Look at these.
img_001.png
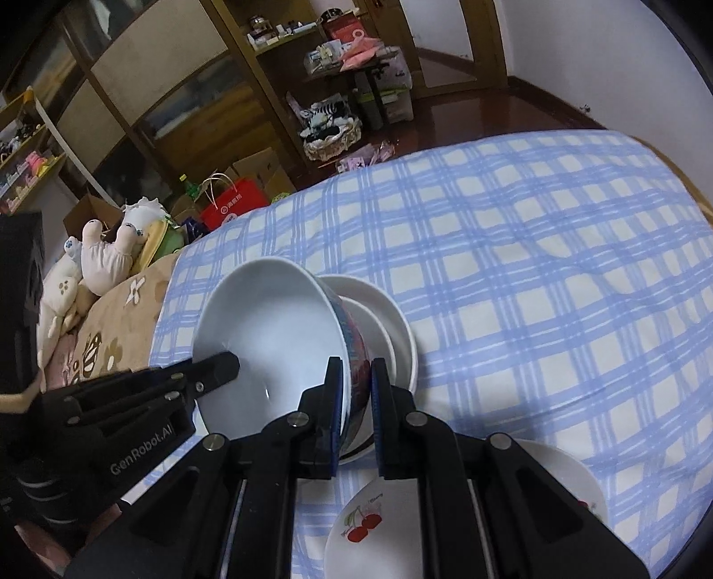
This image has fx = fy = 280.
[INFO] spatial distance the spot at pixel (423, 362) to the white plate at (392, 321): 0.07 m
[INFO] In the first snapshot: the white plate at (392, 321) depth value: 0.16 m
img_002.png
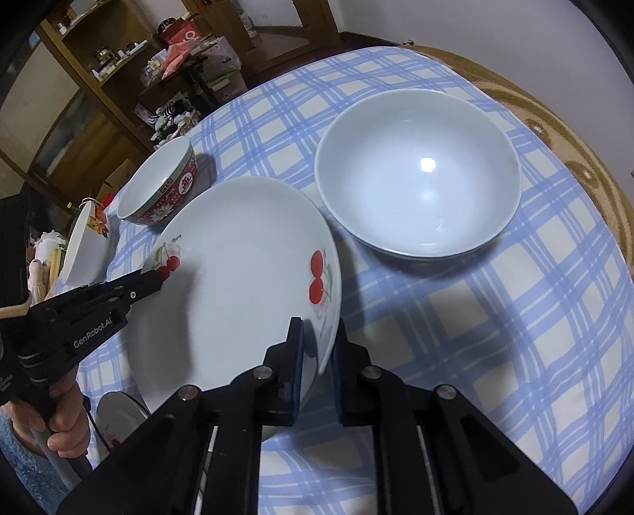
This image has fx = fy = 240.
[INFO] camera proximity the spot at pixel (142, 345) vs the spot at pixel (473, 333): The spot at pixel (473, 333)
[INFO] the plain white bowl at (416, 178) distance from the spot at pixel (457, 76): 0.21 m
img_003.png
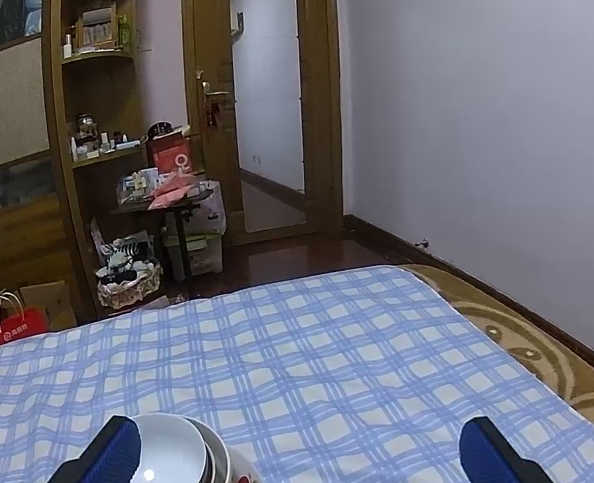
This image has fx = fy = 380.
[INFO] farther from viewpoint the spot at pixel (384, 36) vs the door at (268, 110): The door at (268, 110)
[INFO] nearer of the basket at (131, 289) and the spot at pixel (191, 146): The basket at (131, 289)
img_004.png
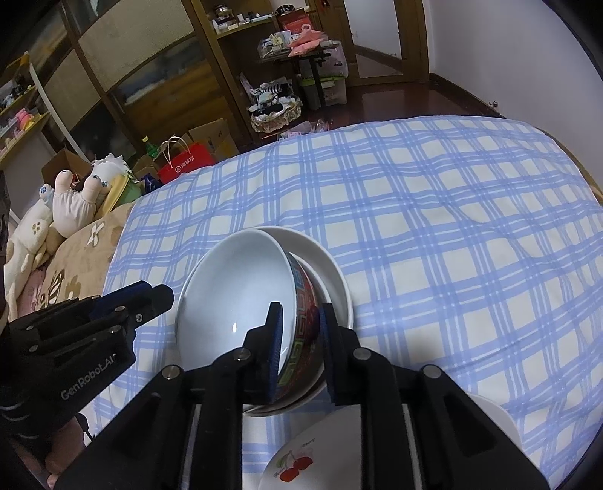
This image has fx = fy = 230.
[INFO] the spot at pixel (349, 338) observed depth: 0.09 m
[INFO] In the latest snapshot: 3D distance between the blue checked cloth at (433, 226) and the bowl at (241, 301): 0.18 m
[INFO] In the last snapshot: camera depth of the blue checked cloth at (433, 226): 0.20 m
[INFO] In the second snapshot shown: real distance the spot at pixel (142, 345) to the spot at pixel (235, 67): 1.49 m
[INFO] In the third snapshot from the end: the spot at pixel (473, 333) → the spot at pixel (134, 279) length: 0.24 m
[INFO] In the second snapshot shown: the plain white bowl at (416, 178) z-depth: 0.14 m
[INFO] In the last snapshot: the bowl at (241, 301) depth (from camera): 0.16 m
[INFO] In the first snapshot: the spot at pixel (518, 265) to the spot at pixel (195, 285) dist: 0.42 m
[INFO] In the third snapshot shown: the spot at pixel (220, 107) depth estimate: 2.04 m
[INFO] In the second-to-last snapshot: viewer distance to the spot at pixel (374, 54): 1.94 m
